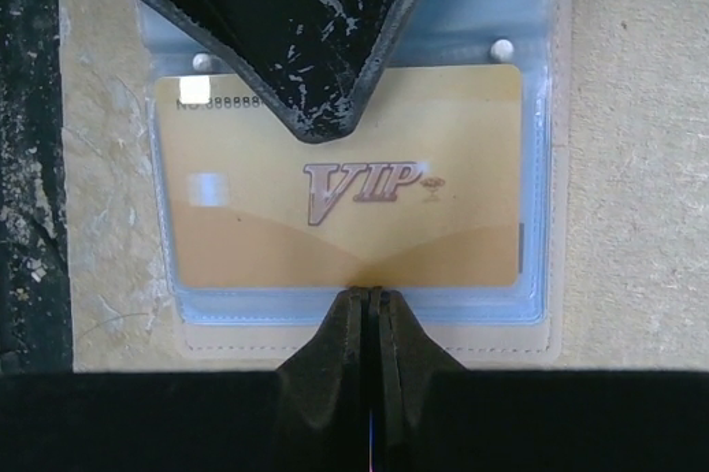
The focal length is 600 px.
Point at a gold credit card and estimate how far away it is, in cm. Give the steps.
Position in the image: (379, 208)
Endpoints: (164, 178), (520, 174)
Size in the image = √((520 − 164)² + (178 − 174)²) = 356 px
Actual size ≈ 8.6 cm
Depth = focal length × actual size ÷ size in the image = 600 × 8.6 ÷ 356 = 14.5 cm
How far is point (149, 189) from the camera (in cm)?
16.2
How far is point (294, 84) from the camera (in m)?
0.111
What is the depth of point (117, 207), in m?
0.164
